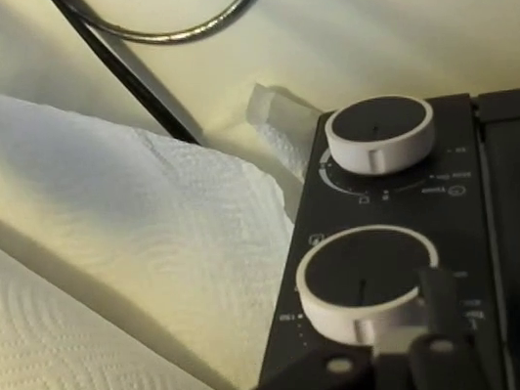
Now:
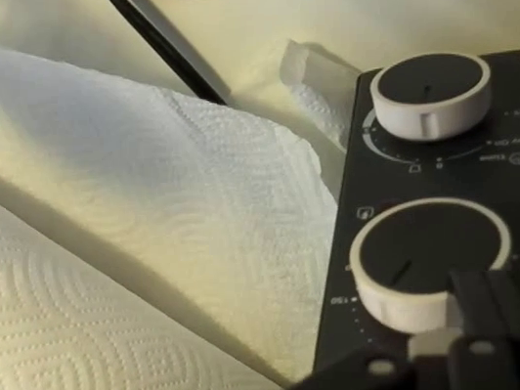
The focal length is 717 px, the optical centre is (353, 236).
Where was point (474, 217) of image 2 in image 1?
[409, 242]
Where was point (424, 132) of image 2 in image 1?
[372, 167]
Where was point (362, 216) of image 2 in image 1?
[313, 242]
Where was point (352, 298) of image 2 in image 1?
[298, 315]
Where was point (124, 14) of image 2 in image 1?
[104, 60]
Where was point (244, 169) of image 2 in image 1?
[215, 203]
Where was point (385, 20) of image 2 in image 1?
[344, 66]
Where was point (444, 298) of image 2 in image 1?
[375, 312]
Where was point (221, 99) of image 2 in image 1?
[193, 138]
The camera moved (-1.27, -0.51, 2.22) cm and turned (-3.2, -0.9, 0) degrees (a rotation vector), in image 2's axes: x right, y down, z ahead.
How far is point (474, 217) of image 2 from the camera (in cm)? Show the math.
Same point in image 1: (409, 242)
Lens distortion: small
Without the rotation = (409, 242) rotated by (3.2, 0.9, 0) degrees = (420, 202)
Disparity in x = 420 − 474 = -54 px
Pixels from centre = 420 − 353 = 67 px
Depth = (focal length × move right − pixels from centre × move ahead) ÷ disparity = (717 × (-1.27) − 67 × 2.22) ÷ (-54) = (-910.59 − 148.74) ÷ (-54) = -1059.33 ÷ (-54) = 19.6 cm
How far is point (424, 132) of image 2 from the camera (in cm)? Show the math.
Same point in image 1: (372, 167)
Lens distortion: small
Without the rotation = (372, 167) rotated by (3.2, 0.9, 0) degrees = (383, 126)
Disparity in x = 383 − 424 = -41 px
Pixels from centre = 383 − 353 = 30 px
Depth = (focal length × move right − pixels from centre × move ahead) ÷ disparity = (717 × (-1.27) − 30 × 2.22) ÷ (-41) = (-910.59 − 66.6) ÷ (-41) = -977.19 ÷ (-41) = 23.8 cm
